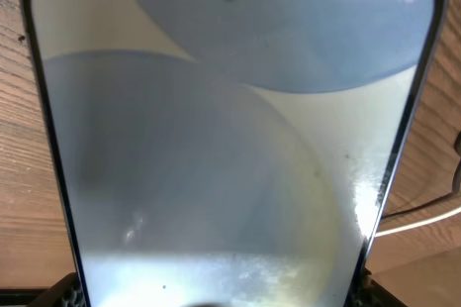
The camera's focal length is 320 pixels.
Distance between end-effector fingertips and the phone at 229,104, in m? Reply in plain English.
The gap from the gripper tips to the phone at 229,104 is around 0.056 m.
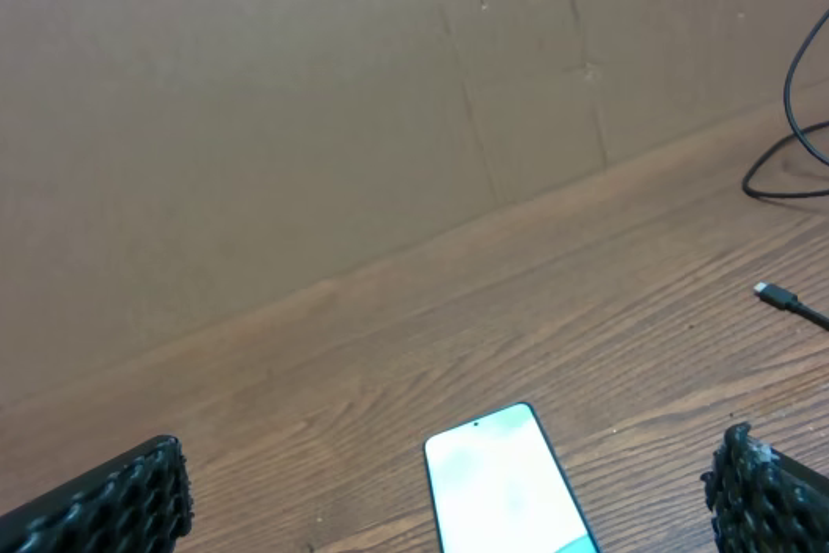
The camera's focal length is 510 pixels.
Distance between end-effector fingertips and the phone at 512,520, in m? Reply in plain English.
The gap from the gripper tips to the phone at 512,520 is around 0.198 m.
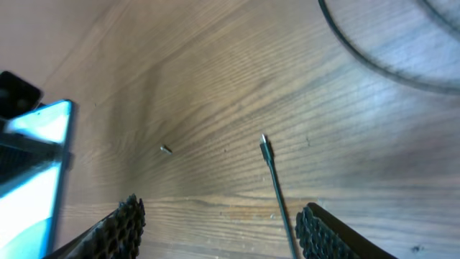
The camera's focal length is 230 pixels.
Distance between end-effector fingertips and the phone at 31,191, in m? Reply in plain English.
The gap from the gripper tips to the phone at 31,191 is around 0.159 m.
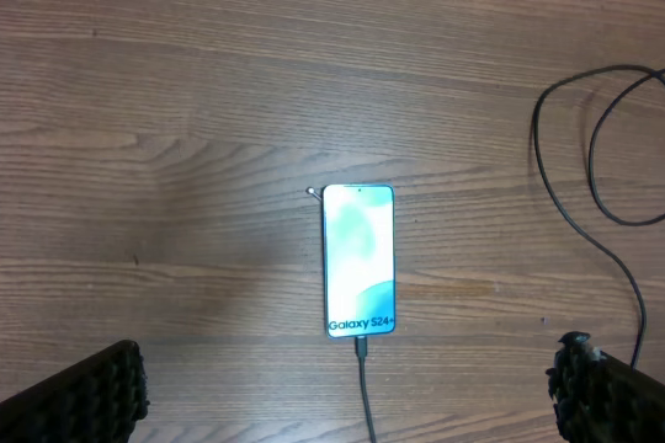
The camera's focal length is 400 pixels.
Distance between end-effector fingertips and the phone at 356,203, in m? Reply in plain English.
The gap from the gripper tips to the phone at 356,203 is around 0.322 m.
